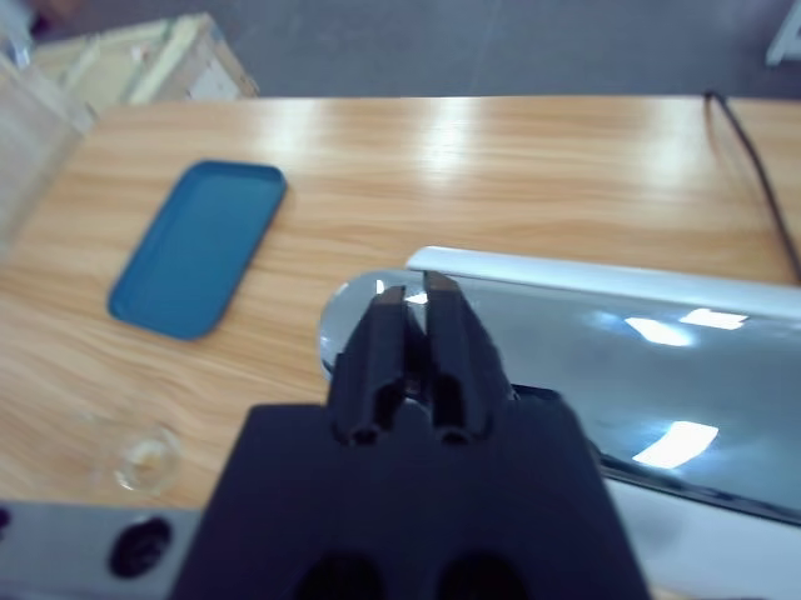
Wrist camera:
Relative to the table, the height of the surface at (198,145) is 0.0 centimeters.
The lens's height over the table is 32.6 centimeters.
